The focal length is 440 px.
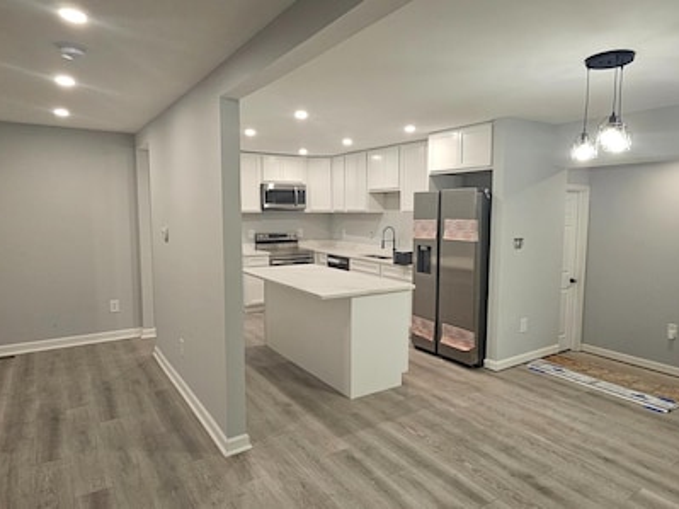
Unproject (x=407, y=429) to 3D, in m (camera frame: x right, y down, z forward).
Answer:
(0.47, 1.20, 3.01)

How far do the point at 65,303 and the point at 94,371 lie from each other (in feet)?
3.67

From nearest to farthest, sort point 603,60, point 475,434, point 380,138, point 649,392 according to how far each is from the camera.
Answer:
point 603,60 → point 475,434 → point 649,392 → point 380,138

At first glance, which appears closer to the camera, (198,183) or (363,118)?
(198,183)

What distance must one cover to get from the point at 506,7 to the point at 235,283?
196 cm

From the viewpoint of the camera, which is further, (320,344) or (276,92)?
(320,344)

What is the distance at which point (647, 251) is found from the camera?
433 centimetres

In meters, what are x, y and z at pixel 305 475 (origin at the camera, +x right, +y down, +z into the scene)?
(-0.19, 1.25, 2.50)

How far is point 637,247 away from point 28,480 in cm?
529

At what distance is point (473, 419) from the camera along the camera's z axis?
315cm

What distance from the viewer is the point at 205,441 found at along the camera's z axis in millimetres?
2872

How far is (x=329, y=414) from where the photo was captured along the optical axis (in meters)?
3.25

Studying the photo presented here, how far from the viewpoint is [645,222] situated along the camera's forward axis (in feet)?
14.2

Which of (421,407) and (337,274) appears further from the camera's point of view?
(337,274)

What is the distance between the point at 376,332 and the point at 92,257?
3.29 meters

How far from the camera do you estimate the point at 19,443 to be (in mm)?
2883

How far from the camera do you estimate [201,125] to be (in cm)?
284

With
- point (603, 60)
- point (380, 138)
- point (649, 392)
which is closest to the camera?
point (603, 60)

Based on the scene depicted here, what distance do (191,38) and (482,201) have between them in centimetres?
283

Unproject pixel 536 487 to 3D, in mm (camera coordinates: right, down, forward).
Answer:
(1082, 1274, 2367)

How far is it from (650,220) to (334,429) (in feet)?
12.2

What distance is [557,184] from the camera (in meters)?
4.30

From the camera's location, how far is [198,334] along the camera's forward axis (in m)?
3.18
